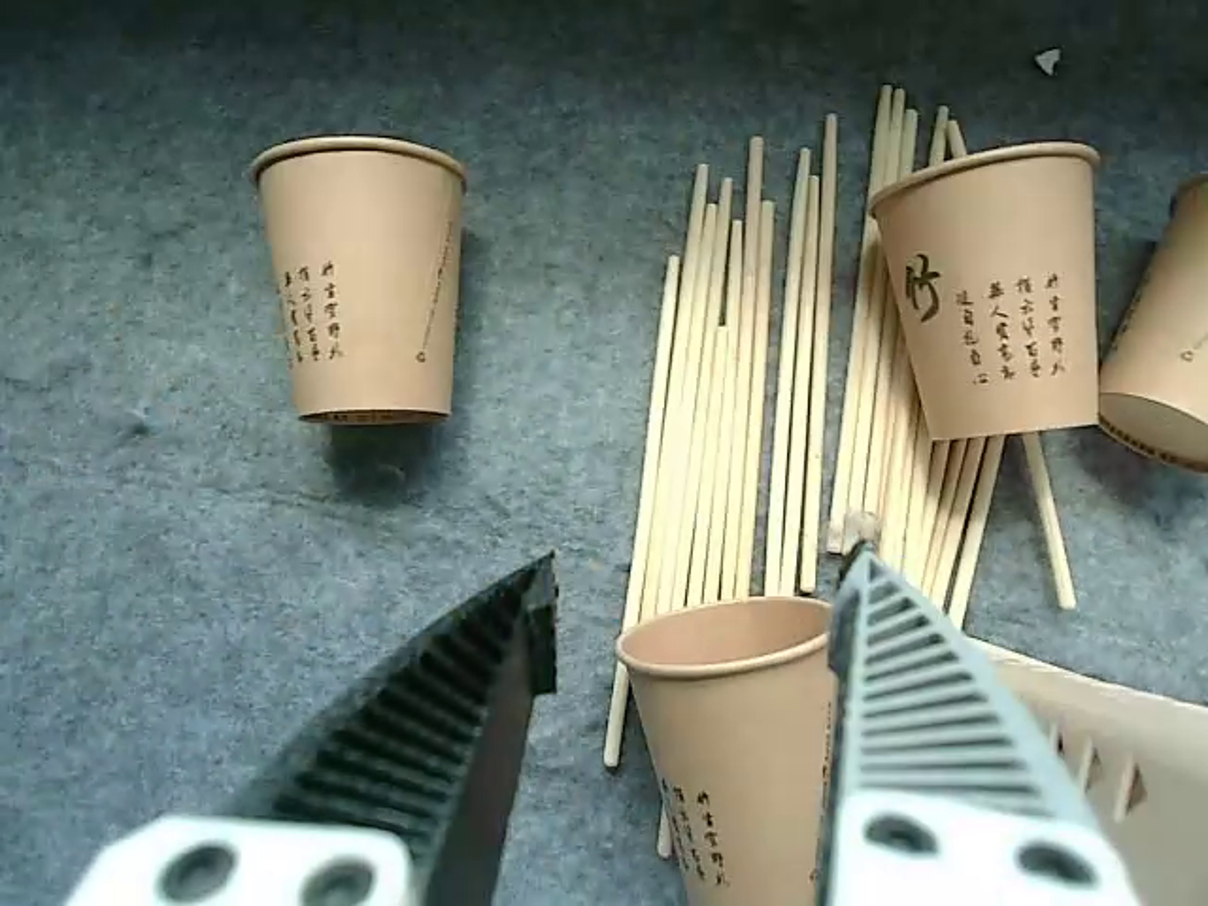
Q1. What is the longest measurement of the overlapping cup at (991, 284) (centimetres)? Use a full sentence.
A1. The true length of the overlapping cup at (991, 284), not its pixel size, is 9.4cm.

Q2. Which one is closer up, the overlapping cup at (991, 284) or the wooden chopsticks at (725, 376)? Use a full sentence.
A2. Checking the overlapping cup at (991, 284) against the wooden chopsticks at (725, 376), the one with less depth is the overlapping cup.

